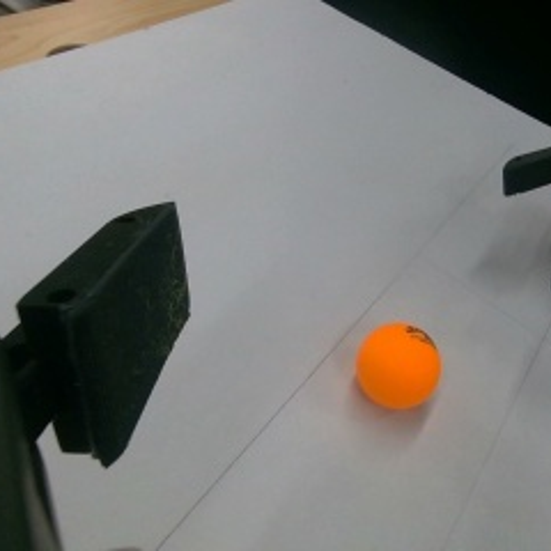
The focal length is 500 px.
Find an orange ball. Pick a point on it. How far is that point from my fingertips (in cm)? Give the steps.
Where the fingertips would meet: pixel (368, 254), depth ≈ 10.8 cm
Orange ball: pixel (398, 359), depth ≈ 22.1 cm
Ahead = object depth - fingertip depth = 22.1 - 10.8 = 11.3 cm
Right of the fingertips ≈ 1.8 cm
Down from the fingertips ≈ 4.2 cm
Total distance = sqrt(ahead^2 + right^2 + down^2) = sqrt(11.3^2 + 1.8^2 + 4.2^2) = 12.2 cm
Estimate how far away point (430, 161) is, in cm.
39.6
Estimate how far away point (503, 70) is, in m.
0.926
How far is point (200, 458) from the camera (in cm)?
21.0
